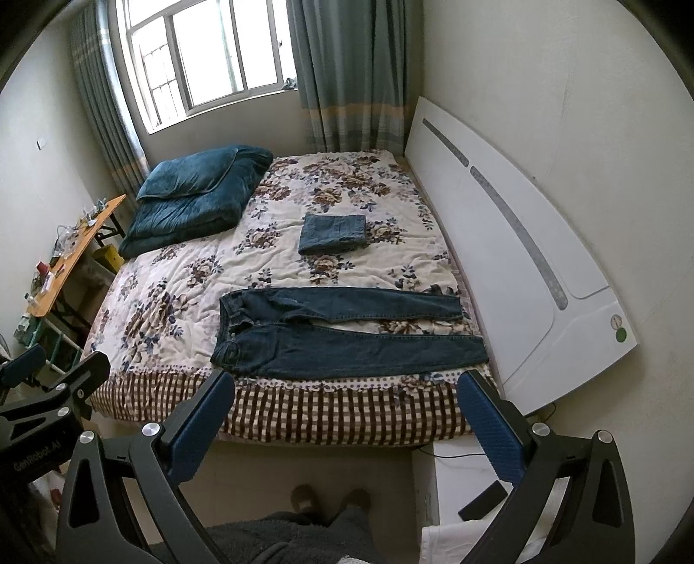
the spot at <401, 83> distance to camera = 1.34 m
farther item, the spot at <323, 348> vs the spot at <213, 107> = the spot at <213, 107>
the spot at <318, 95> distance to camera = 1.50 m
